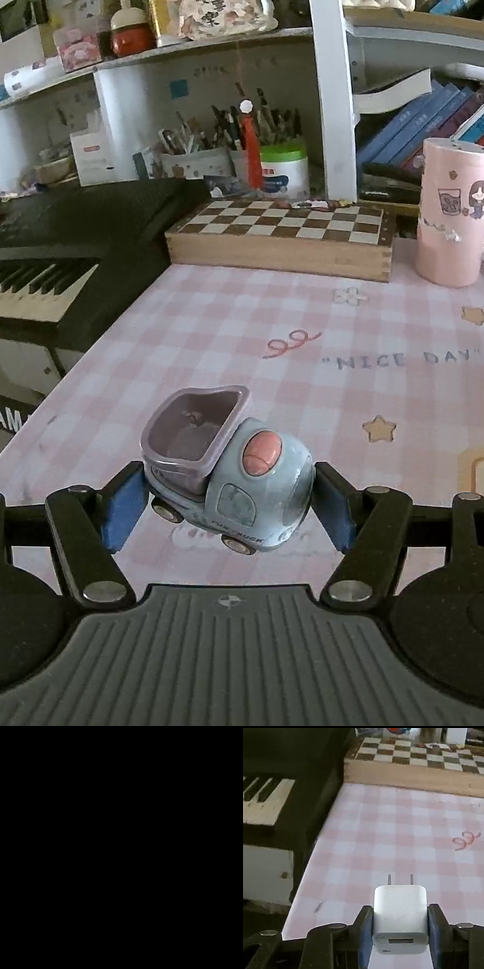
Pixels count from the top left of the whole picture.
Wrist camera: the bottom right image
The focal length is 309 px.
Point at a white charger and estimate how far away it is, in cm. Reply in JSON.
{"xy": [400, 916], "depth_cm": 13.5}
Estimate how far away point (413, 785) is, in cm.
53.6
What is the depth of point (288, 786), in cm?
47.0
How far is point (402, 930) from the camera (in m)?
0.129
